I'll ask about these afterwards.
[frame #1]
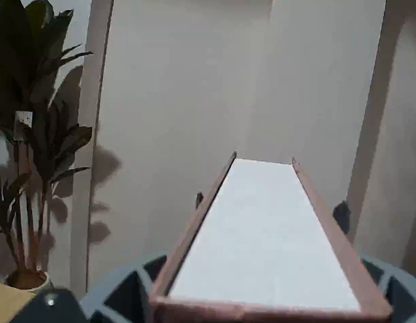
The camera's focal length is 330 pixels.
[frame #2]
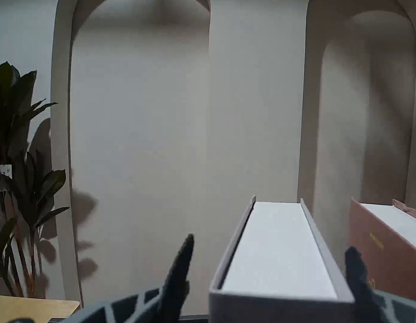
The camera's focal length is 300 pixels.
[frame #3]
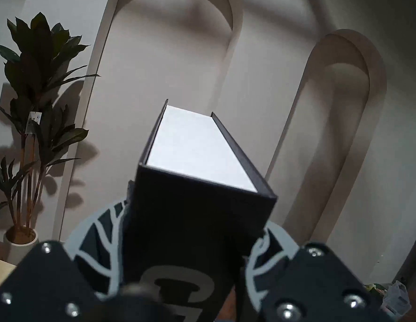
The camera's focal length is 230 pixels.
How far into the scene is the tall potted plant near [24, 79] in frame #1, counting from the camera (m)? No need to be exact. Close to 1.4 metres.
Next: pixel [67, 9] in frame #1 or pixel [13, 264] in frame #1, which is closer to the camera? Pixel [67, 9] in frame #1, I think.
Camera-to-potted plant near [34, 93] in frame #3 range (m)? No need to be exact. Depth: 1.0 metres.
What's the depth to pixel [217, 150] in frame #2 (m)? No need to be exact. Depth: 1.5 metres.
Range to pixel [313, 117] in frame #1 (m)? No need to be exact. It's roughly 1.4 metres from the lens.
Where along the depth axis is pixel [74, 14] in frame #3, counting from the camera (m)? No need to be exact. It's roughly 1.1 metres from the lens.
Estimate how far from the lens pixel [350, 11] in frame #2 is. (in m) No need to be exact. Roughly 1.7 metres from the viewpoint.
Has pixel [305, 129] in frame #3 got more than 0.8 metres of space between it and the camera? Yep
